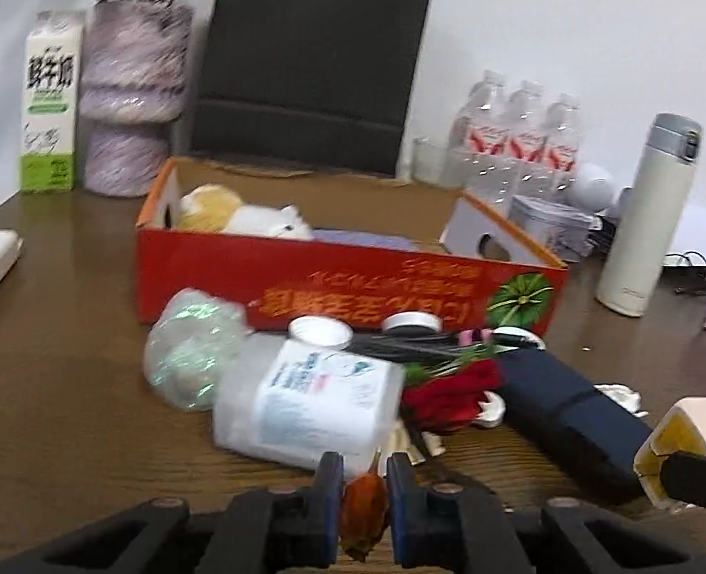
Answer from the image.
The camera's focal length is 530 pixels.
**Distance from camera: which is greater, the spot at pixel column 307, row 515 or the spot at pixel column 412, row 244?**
The spot at pixel column 412, row 244.

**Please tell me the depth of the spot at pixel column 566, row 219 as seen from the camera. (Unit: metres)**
0.666 meters.

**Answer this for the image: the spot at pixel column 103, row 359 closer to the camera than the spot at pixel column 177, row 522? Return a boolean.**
False

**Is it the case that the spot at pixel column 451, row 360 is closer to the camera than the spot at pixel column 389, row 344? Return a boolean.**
True

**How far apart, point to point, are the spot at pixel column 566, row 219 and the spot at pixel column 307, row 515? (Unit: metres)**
0.656 meters.

